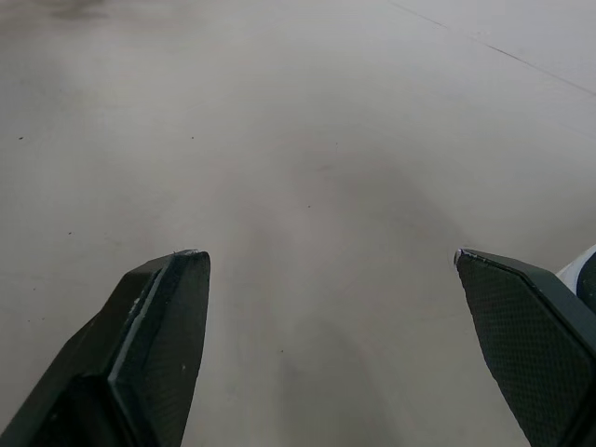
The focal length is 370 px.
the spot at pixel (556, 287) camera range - 3 inches.
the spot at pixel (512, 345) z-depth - 3 inches.
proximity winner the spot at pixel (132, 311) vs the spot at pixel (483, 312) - The spot at pixel (132, 311).
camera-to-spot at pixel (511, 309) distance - 3 inches.
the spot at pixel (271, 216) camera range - 6 inches.
